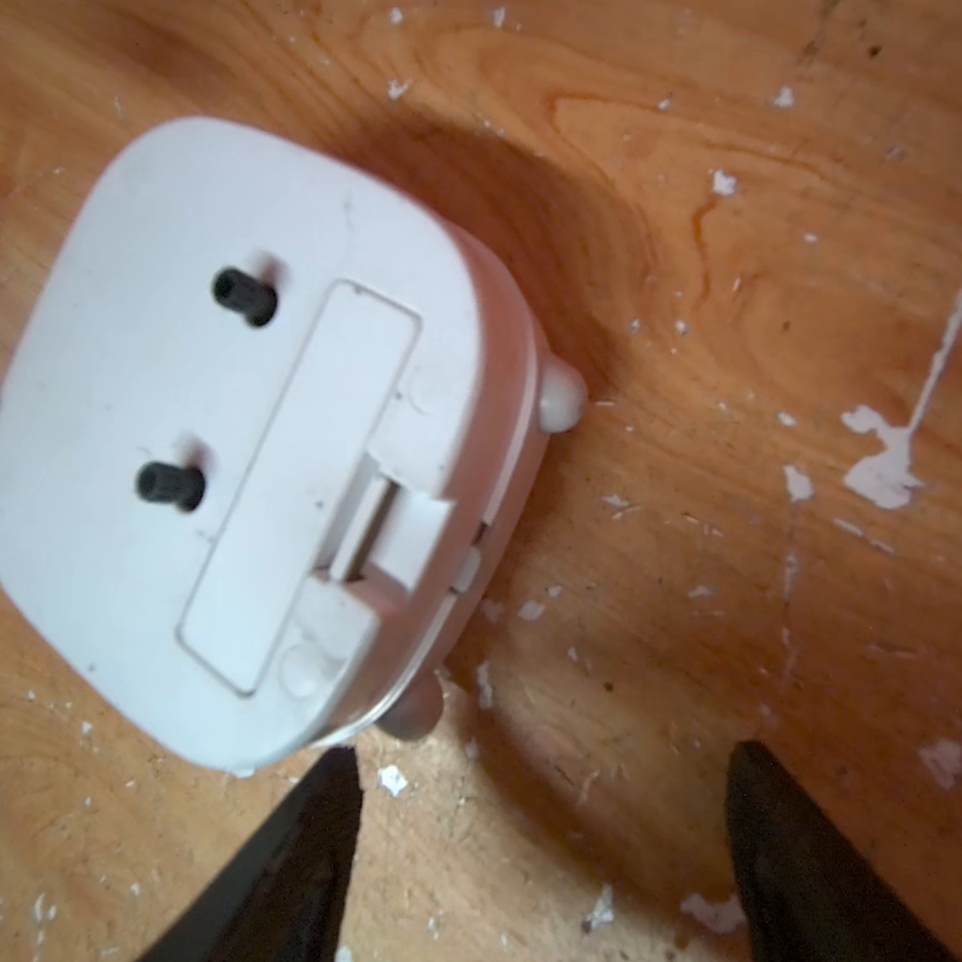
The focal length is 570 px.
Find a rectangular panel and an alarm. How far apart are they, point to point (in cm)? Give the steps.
Rectangular panel: at (294, 483), depth ≈ 8.5 cm
Alarm: at (251, 438), depth ≈ 8.8 cm
Gap in the image plane ≈ 1.0 cm
Depth gap = 8.8 − 8.5 = 0.3 cm
Total distance = √(gap in the image plane² + depth gap²) = √(1.0² + 0.3²) = 1.0 cm
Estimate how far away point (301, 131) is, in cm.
14.0
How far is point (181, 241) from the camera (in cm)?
9.7
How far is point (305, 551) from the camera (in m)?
0.083
